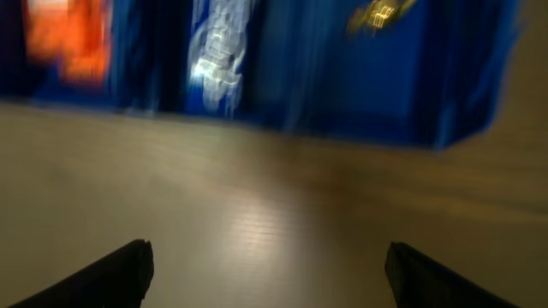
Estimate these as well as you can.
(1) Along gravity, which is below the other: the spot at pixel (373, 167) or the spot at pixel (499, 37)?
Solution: the spot at pixel (373, 167)
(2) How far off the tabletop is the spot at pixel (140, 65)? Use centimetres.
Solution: 6.4 cm
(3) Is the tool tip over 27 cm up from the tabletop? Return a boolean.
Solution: false
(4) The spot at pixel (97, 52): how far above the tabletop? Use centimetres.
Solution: 3.6 cm
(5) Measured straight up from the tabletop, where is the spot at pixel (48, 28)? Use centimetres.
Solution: 3.6 cm
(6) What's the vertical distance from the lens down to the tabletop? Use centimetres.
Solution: 22.6 cm
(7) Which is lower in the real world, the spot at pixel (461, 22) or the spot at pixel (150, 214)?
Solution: the spot at pixel (150, 214)
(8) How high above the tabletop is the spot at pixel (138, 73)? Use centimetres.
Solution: 6.5 cm
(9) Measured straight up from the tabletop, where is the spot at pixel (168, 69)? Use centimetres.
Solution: 4.2 cm
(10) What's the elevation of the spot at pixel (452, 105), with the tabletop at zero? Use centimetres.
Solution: 6.2 cm
